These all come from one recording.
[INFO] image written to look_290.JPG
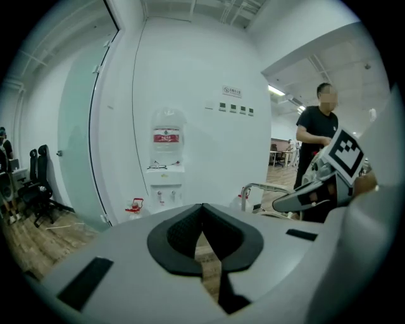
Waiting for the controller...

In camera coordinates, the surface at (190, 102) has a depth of 84.3 centimetres.
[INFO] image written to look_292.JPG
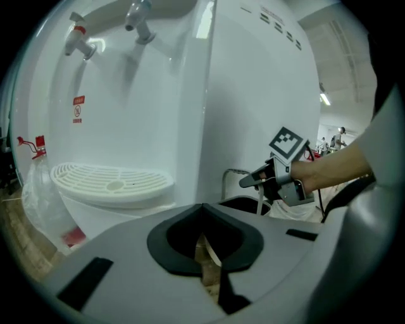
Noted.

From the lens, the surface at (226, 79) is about 29.3 centimetres away.
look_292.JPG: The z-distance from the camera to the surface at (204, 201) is 44.2 centimetres.
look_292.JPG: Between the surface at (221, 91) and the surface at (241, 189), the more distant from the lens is the surface at (241, 189).
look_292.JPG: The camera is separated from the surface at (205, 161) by 38.1 centimetres.
